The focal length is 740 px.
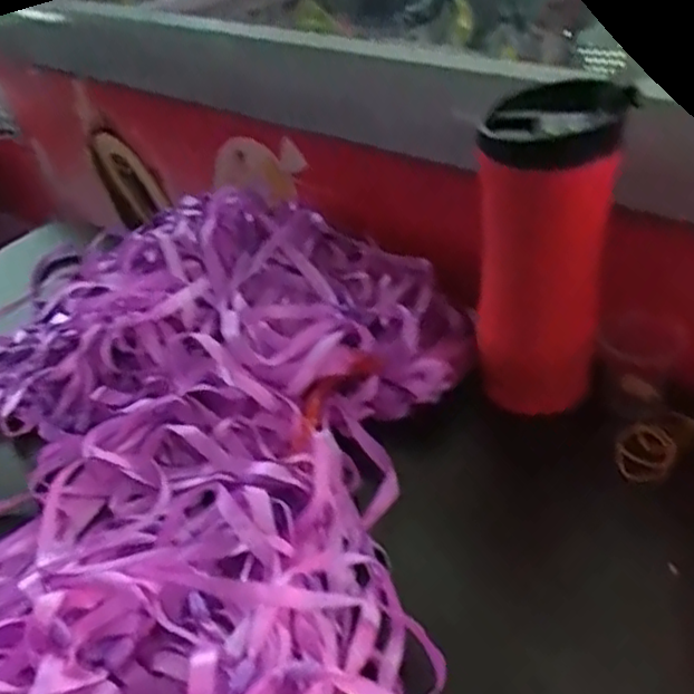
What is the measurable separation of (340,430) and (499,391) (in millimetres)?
106

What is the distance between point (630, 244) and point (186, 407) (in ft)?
0.950

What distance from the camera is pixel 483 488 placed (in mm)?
518

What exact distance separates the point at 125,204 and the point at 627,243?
2.944ft

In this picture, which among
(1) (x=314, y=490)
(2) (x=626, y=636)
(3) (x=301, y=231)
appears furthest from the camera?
(3) (x=301, y=231)

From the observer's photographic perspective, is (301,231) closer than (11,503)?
No

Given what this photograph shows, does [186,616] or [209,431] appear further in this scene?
[209,431]

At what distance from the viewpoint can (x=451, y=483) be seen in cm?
51.6

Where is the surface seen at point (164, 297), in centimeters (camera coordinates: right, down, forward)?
(-13.1, -3.6, 52.6)

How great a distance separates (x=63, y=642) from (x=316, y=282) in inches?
11.49

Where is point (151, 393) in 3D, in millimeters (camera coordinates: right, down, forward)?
(-131, 31, 492)

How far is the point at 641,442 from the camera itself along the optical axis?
1.467ft

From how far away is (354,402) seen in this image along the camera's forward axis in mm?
471

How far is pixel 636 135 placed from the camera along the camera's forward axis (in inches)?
15.13

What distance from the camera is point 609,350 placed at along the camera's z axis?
0.446 m

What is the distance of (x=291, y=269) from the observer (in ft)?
1.782

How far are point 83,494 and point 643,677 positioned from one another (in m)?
0.394

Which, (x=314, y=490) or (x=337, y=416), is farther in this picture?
(x=337, y=416)

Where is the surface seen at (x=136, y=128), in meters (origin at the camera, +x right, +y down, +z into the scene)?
(-0.234, -0.243, 0.818)

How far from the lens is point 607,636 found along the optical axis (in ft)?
1.690

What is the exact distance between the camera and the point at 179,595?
0.364m

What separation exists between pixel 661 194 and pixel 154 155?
640mm

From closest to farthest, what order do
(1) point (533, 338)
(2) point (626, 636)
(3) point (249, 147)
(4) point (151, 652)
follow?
(4) point (151, 652) < (1) point (533, 338) < (2) point (626, 636) < (3) point (249, 147)
